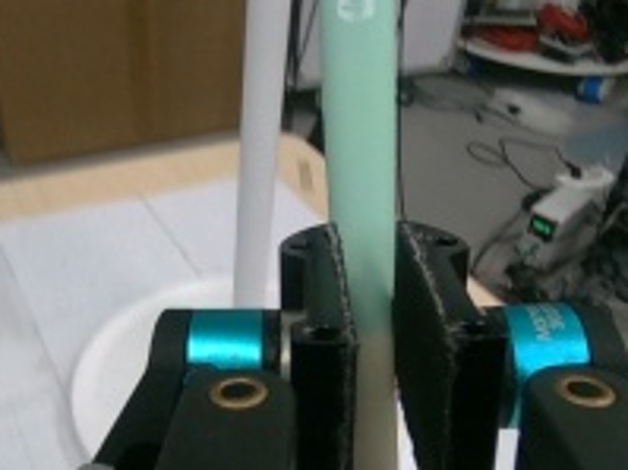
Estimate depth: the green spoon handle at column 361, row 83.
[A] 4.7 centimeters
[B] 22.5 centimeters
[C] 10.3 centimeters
[C]
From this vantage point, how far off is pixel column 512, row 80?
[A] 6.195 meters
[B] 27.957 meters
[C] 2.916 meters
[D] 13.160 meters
[C]
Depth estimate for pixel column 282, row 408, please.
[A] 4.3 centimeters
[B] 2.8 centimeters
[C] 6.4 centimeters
[C]
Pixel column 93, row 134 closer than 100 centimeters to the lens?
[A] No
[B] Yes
[A]
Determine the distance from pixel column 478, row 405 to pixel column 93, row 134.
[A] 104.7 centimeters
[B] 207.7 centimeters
[B]
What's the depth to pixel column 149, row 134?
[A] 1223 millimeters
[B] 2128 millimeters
[B]
